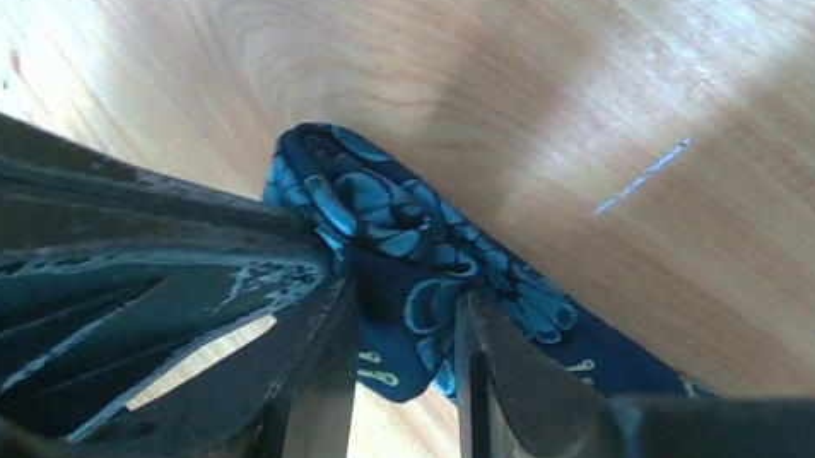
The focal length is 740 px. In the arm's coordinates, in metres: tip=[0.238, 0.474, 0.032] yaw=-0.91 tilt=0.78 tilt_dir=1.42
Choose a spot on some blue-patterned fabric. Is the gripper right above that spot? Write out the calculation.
Blue-patterned fabric: at (417, 253)
Where the gripper would land: (404, 291)
Offset right in the picture ≈ 0.006 m
Offset up in the picture ≈ 0.011 m
Picture right, in the arm's axes = (cos(yaw), sin(yaw)) = (cos(-0.91), sin(-0.91)) = (0.614, -0.790)
Picture up, in the arm's axes = (-sin(yaw), cos(yaw)) = (0.790, 0.614)
Move = offset right * picture right + offset up * picture up = 0.006 * (0.614, -0.790) + 0.011 * (0.790, 0.614) = (0.012, 0.002) m
Target = tip + move = (0.238, 0.474) + (0.012, 0.002) = (0.250, 0.476) m
Length of the move = sqrt(0.012^2 + 0.002^2) = 0.012 m
Lined up (within 0.02 m)? 0.012 < 0.02, so yes
